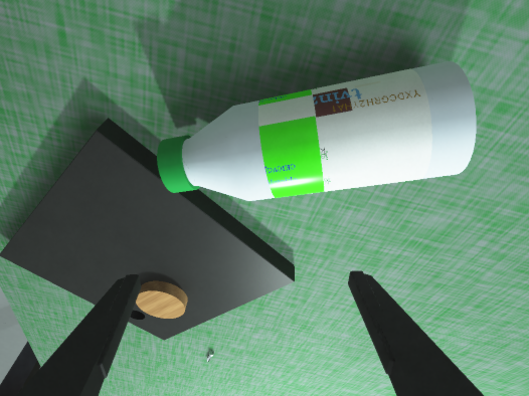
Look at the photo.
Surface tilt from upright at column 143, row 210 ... 90 deg
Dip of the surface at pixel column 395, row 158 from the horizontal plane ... 2 deg
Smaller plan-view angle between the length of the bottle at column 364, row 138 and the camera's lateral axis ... 12 deg
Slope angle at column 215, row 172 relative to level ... 26 deg
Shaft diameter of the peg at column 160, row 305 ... 4.3 cm
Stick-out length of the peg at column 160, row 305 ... 1.0 cm
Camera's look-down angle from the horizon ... 50 deg
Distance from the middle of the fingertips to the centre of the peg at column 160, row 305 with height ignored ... 15.6 cm
